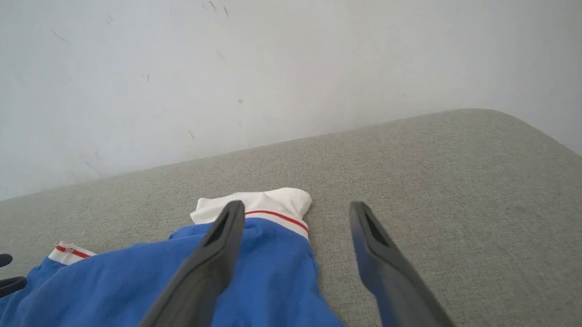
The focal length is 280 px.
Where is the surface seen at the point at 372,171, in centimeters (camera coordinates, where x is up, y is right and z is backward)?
(-0.9, 9.9, -33.3)

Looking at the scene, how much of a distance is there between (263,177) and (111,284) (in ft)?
0.680

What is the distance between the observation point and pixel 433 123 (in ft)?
1.377

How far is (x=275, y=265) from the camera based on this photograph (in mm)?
211

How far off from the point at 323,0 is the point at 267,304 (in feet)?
1.528

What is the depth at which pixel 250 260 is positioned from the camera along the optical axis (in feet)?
0.732

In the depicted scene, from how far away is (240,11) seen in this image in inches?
18.97

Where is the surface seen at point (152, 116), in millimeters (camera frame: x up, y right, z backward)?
(94, -281, -582)

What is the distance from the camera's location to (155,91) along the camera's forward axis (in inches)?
21.83

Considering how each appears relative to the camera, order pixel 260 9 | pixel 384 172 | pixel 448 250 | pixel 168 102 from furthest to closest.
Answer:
1. pixel 168 102
2. pixel 260 9
3. pixel 384 172
4. pixel 448 250

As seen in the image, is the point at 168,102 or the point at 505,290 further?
the point at 168,102

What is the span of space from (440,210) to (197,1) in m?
0.476

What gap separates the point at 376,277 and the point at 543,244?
0.708 ft

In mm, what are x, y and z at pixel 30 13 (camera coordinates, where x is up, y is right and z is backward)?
(252, -439, -487)

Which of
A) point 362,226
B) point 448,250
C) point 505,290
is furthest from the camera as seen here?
point 448,250

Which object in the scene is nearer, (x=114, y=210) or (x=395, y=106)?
(x=114, y=210)

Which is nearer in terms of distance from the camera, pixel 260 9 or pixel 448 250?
pixel 448 250

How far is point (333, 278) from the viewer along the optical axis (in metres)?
0.216

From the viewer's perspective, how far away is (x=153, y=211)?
1.136 ft

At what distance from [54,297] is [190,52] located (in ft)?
1.416

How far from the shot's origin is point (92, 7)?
482 millimetres

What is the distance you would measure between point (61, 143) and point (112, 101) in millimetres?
179

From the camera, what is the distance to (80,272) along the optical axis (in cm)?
21.6
